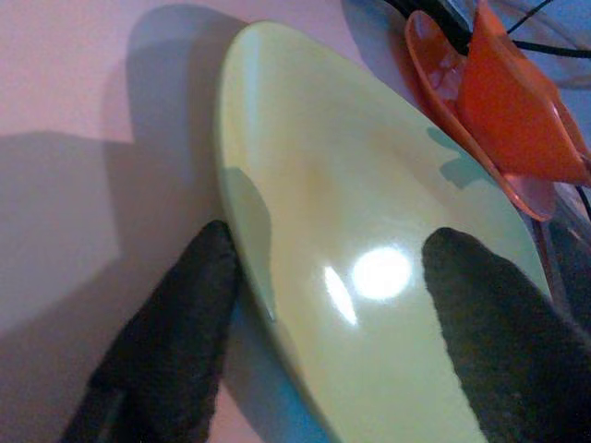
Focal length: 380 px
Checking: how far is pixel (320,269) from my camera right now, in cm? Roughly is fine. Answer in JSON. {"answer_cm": 13}
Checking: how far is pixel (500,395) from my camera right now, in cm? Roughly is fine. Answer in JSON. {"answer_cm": 7}
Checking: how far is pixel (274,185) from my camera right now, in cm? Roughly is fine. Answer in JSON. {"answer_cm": 13}
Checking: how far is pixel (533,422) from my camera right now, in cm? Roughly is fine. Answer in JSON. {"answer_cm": 6}
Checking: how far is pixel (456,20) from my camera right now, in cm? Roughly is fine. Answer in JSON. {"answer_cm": 34}
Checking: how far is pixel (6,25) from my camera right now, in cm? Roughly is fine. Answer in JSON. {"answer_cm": 10}
